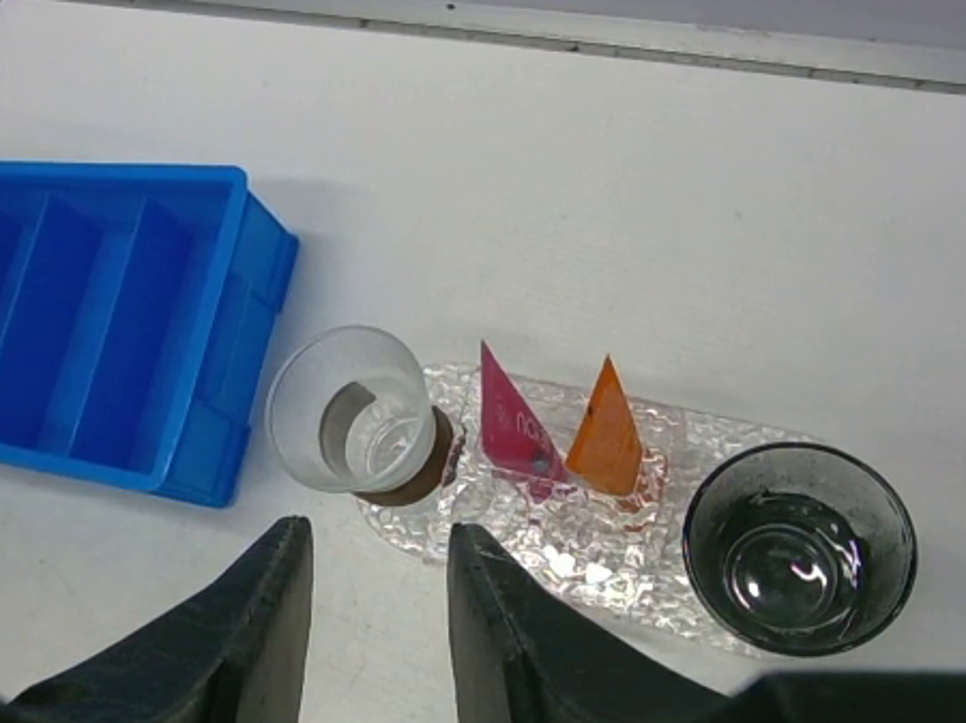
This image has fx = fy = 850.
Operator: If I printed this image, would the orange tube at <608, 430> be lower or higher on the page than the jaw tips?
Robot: higher
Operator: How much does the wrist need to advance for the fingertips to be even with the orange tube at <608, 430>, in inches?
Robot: 5.4 in
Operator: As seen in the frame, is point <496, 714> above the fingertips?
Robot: no
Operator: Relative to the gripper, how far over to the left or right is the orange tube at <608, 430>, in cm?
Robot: 8.9 cm right
